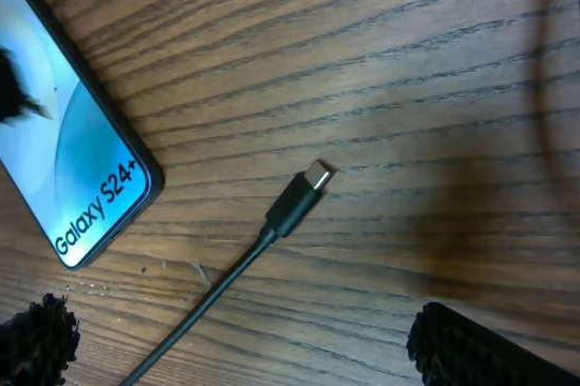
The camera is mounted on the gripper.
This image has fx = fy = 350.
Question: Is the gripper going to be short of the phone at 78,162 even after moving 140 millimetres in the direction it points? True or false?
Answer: False.

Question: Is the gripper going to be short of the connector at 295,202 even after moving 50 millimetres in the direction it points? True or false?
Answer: False.

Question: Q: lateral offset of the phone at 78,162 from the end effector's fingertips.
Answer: Looks like 0.076 metres left.

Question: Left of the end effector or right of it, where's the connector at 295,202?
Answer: Going by the photo, right.

